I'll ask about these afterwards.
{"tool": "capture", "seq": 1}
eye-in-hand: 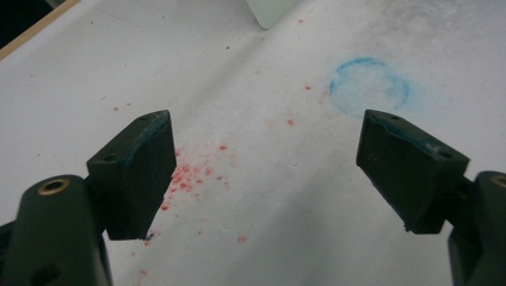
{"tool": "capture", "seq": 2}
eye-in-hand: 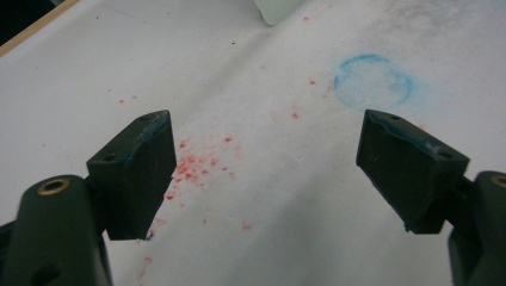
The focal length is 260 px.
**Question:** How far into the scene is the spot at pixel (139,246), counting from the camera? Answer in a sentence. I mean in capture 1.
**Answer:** The camera sees the spot at pixel (139,246) at a depth of 14.9 cm.

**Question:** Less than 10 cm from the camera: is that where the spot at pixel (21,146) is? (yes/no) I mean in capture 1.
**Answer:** No.

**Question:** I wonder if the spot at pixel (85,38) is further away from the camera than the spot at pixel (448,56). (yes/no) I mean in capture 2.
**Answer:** Yes.

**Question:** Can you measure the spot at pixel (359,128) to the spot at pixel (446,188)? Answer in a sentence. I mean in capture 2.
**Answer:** The distance separating the spot at pixel (359,128) and the spot at pixel (446,188) is roughly 8.2 cm.

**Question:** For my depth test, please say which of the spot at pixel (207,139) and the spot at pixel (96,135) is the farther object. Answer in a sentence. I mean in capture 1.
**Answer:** For the spot at pixel (207,139) versus the spot at pixel (96,135), the deeper object is the spot at pixel (96,135).

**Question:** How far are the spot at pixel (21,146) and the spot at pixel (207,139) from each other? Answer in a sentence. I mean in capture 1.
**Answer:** The estimated distance from the spot at pixel (207,139) to the spot at pixel (21,146) is 17.8 cm.

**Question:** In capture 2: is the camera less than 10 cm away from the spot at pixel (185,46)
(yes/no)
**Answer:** No.

